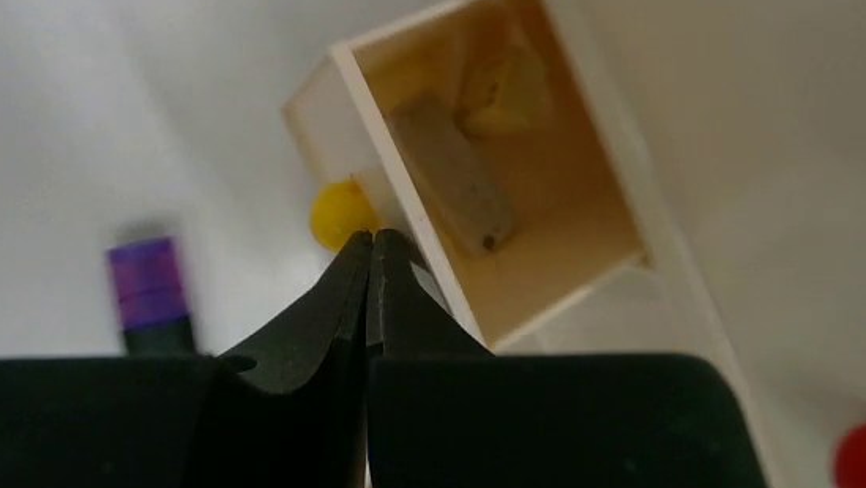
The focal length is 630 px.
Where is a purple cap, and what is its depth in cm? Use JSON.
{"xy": [144, 267], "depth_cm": 24.2}
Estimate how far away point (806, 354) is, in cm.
11.5
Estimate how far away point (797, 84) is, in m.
0.094
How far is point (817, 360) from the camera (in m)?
0.113
